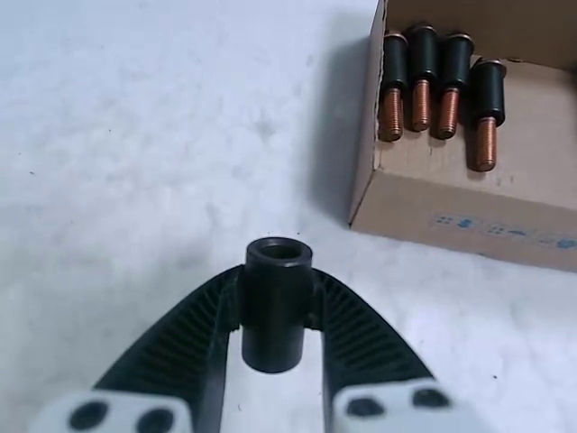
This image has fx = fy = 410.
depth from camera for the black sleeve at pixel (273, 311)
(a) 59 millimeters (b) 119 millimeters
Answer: b
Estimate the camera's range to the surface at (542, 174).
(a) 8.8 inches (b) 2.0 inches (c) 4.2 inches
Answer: a
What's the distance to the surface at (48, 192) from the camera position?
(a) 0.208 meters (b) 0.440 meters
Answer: a
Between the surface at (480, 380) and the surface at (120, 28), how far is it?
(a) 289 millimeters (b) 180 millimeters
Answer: a
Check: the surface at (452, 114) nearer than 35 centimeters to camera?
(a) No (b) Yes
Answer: b
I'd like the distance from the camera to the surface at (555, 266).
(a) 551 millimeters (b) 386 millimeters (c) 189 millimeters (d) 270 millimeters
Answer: c
